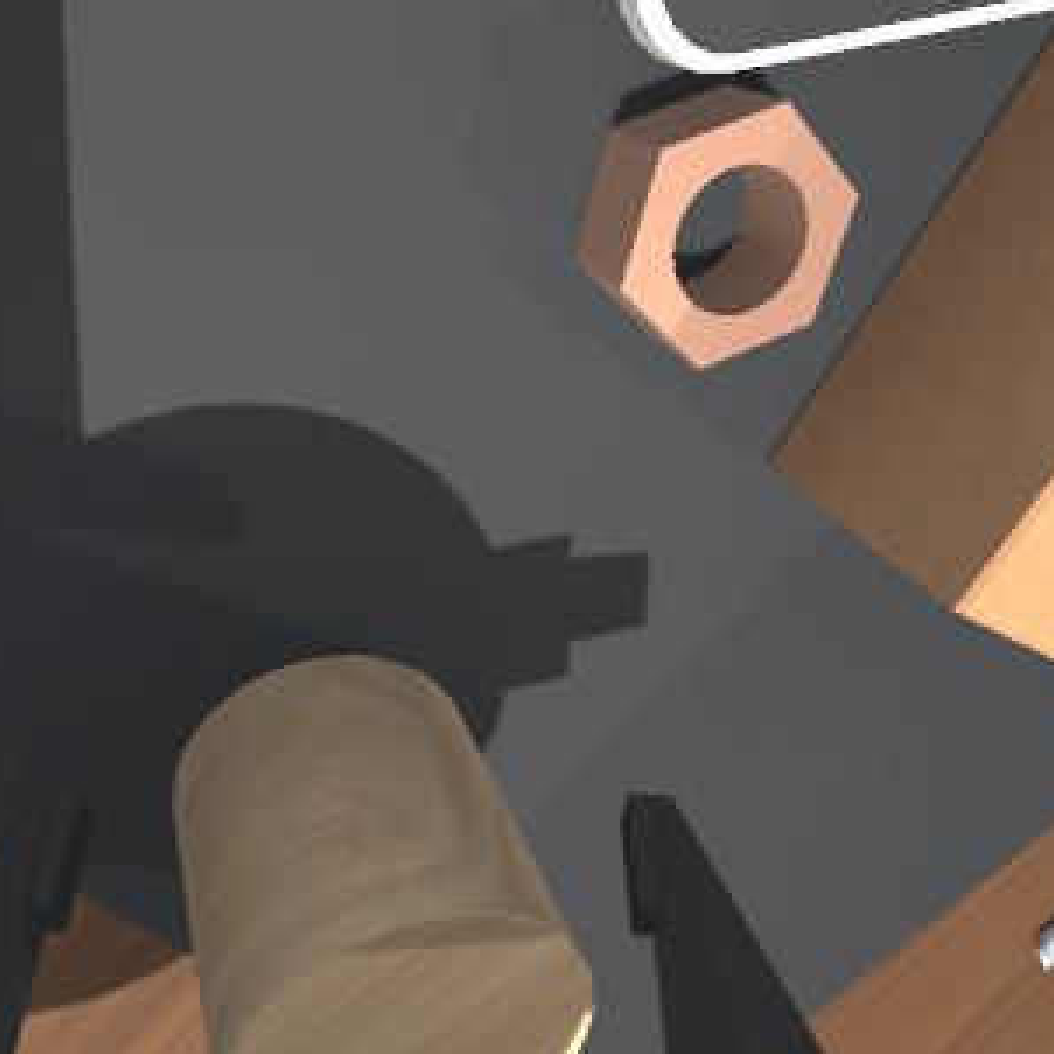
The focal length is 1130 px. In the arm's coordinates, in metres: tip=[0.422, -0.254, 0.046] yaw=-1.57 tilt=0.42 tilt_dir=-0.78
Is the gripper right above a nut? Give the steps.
Nut: pixel (765, 246)
Where the gripper would land: (312, 672)
Gap right in the image ≈ 0.055 m
Gap up in the image ≈ 0.055 m
Image right, in the arm's axes = (cos(yaw), sin(yaw)) = (cos(-1.57), sin(-1.57)) = (0.001, -1.000)
Image up, in the arm's axes = (-sin(yaw), cos(yaw)) = (1.000, 0.001)
Move = gap right × image right + gap up × image up = 0.055 × (0.001, -1.000) + 0.055 × (1.000, 0.001) = (0.055, -0.055) m
Target = tip + move = (0.422, -0.254) + (0.055, -0.055) = (0.477, -0.309) m
Length of the move = √(0.055² + (-0.055)²) = 0.078 m
Lined up (within 0.02 m)? 0.078 ≥ 0.02, so no
